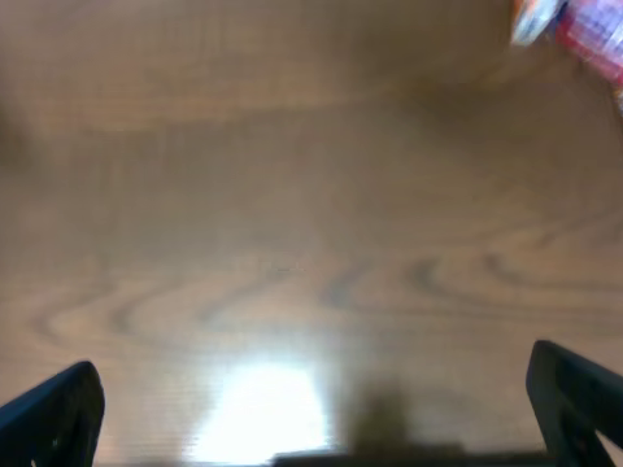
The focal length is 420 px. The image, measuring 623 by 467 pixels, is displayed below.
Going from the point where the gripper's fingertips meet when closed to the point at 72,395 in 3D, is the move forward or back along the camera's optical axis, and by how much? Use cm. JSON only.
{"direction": "back", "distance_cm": 1.7}

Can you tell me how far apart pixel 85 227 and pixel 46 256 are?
0.186 feet

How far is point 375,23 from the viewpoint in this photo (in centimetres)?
47.6

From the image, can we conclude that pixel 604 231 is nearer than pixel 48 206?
Yes

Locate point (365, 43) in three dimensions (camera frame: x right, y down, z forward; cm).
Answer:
(6.1, -21.5, 47.4)

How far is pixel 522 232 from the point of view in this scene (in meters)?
0.44

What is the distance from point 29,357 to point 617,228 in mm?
651

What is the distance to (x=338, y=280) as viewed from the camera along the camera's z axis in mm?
450

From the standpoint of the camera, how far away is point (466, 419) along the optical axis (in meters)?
0.43

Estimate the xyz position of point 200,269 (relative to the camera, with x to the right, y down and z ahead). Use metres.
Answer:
(-0.122, 0.039, 0.462)

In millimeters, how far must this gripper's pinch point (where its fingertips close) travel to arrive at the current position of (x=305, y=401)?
374

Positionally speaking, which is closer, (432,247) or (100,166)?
(432,247)

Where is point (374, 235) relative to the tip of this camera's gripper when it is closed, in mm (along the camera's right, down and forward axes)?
(69, -32, 357)

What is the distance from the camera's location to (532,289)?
17.11 inches

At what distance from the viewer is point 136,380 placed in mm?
456

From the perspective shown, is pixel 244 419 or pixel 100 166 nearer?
pixel 244 419

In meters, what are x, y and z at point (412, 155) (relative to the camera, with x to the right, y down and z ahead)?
(0.109, -0.085, 0.458)

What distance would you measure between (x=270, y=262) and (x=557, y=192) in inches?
12.23

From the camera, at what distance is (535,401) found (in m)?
0.09

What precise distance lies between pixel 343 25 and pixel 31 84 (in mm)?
381

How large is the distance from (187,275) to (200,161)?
12.9 centimetres

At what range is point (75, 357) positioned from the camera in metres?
0.46

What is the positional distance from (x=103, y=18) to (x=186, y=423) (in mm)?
483

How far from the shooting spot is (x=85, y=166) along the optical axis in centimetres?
48.4

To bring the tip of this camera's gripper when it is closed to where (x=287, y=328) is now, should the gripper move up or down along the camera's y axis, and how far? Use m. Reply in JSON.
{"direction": "down", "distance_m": 0.067}
